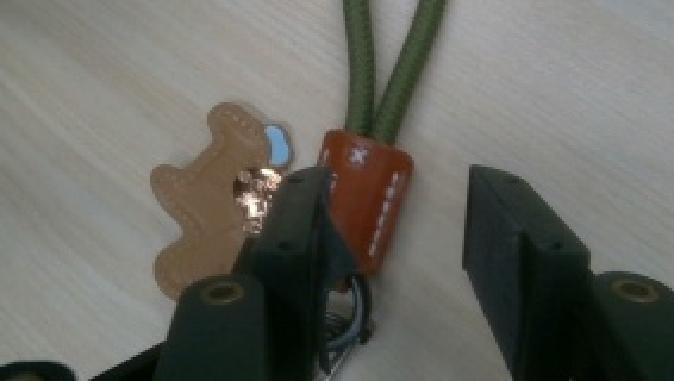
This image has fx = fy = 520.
Question: Looking at this photo, what's the depth of the keychain at (372,113)?
[A] 13 centimeters [B] 19 centimeters
Answer: [A]

Question: How far from the camera would you say the point at (44,282) is?
[A] 34 centimeters [B] 16 centimeters
Answer: [B]

Question: i need the depth for the point at (3,129)
[A] 137 centimeters [B] 34 centimeters [C] 17 centimeters [D] 68 centimeters
Answer: [C]

Question: How far is the point at (615,158) from me, looking through this camera?
[A] 12 centimeters [B] 7 centimeters
Answer: [A]

Question: Is the point at (160,189) nearer to the point the photo was taken from than the point at (603,334)?
[A] Yes [B] No
Answer: [B]

